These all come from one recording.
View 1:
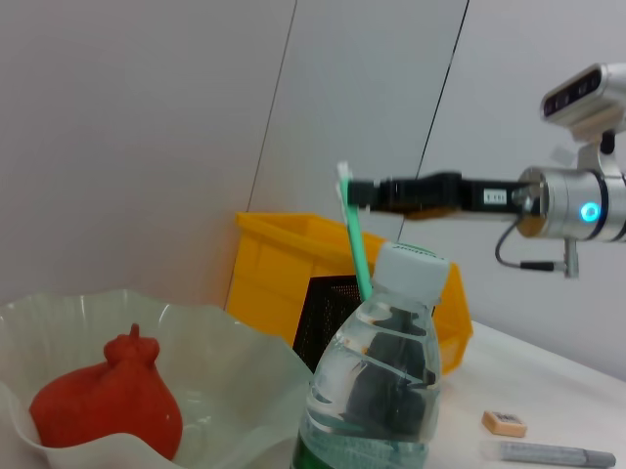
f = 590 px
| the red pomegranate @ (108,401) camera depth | 0.315 metres |
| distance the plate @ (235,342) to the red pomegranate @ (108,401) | 0.165 metres |
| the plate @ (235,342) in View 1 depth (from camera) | 0.472 metres |
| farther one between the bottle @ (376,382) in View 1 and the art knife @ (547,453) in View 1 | the art knife |
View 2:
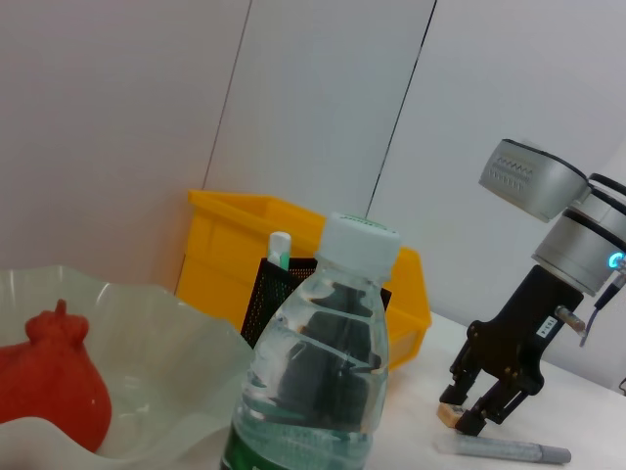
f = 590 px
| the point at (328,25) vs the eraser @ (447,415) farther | the point at (328,25) |
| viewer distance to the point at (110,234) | 0.505 metres |
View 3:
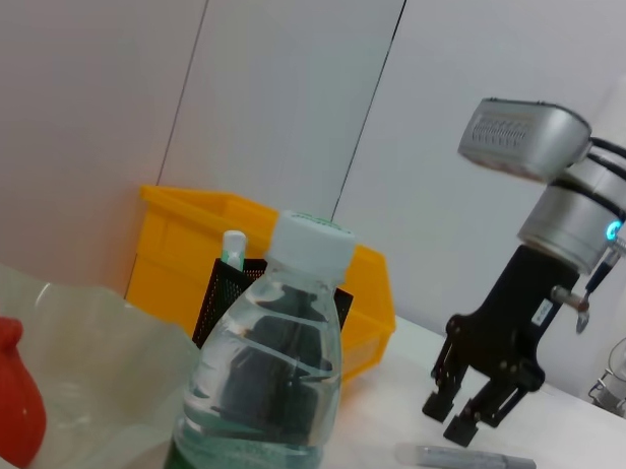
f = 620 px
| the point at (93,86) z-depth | 0.473 metres |
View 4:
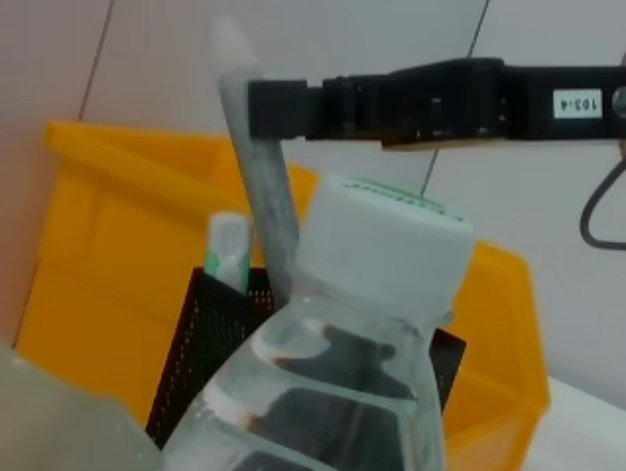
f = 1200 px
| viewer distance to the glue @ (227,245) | 0.407 metres |
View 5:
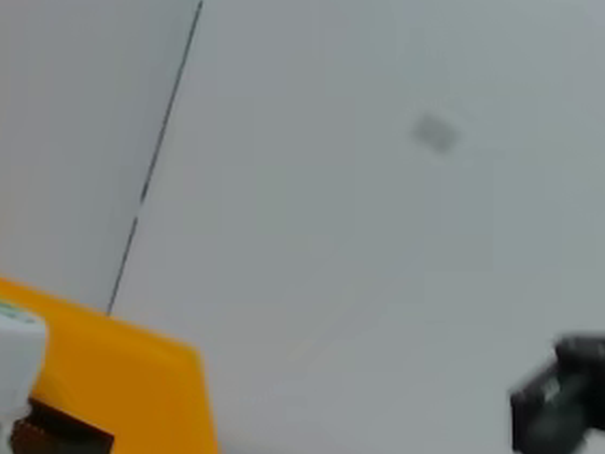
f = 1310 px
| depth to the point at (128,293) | 0.982 metres |
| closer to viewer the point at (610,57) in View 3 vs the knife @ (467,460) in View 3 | the knife @ (467,460) in View 3 |
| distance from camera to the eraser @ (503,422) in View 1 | 0.527 metres |
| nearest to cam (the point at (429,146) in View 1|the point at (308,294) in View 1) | the point at (308,294) in View 1 |
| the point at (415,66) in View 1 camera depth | 0.837 metres |
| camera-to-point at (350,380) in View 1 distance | 0.256 metres |
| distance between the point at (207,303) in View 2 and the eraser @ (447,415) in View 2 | 0.234 metres |
